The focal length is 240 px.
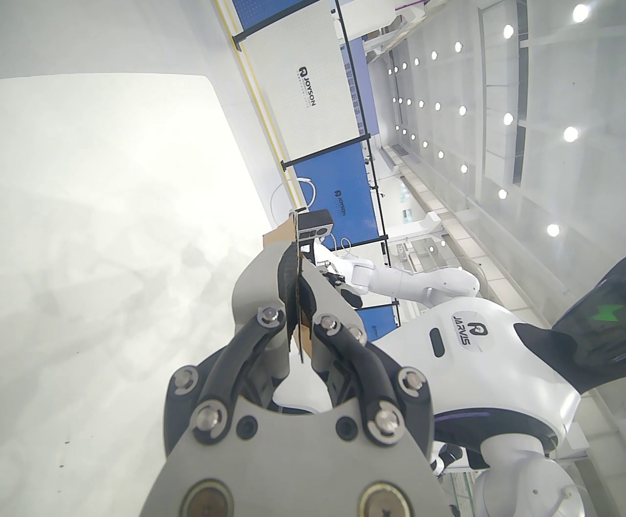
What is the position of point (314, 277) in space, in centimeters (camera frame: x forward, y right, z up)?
(11.6, 0.7, -0.7)

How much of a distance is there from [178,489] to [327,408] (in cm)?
59.9

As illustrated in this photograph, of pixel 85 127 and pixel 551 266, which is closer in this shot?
pixel 85 127

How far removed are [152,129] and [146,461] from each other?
0.55m

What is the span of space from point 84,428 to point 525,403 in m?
0.62

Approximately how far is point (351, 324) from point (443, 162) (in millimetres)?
7444

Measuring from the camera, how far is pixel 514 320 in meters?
0.46

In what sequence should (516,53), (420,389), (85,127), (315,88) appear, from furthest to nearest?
(516,53) > (315,88) > (85,127) > (420,389)

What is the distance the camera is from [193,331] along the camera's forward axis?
0.45m

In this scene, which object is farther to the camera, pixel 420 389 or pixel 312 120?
pixel 312 120

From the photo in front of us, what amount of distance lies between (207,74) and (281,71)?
113.6 cm

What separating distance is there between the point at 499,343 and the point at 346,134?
9.704ft

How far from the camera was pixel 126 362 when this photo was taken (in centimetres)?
31.0

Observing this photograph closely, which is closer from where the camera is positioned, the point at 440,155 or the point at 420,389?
the point at 420,389

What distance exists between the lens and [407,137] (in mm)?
6755

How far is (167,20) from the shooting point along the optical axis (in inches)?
56.21

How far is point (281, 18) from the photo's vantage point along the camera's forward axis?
89.75 inches

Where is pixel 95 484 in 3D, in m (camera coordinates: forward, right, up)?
(0.235, -0.235, -0.255)

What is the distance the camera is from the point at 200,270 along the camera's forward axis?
19.36 inches

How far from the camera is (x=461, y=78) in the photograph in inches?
172.49

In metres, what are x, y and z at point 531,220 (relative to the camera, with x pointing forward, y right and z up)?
(3.983, 4.214, 0.769)

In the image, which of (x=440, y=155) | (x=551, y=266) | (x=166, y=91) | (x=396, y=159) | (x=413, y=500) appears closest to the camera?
(x=413, y=500)

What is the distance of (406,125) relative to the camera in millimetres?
6609
